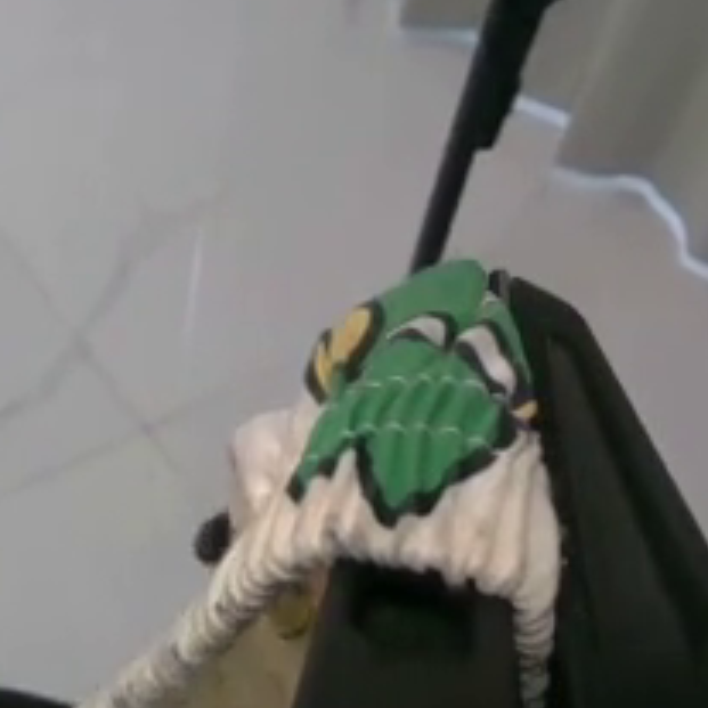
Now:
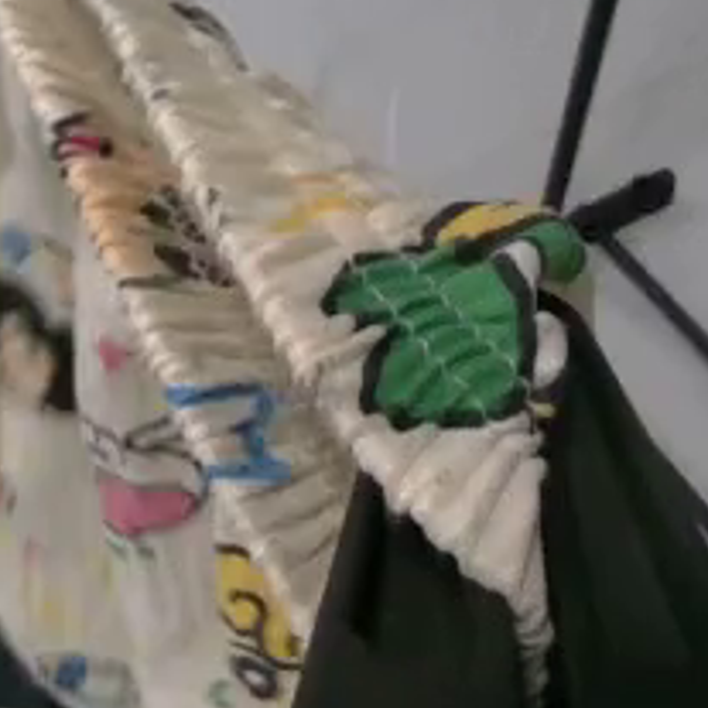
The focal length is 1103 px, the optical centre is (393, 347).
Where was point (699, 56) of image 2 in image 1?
[522, 246]
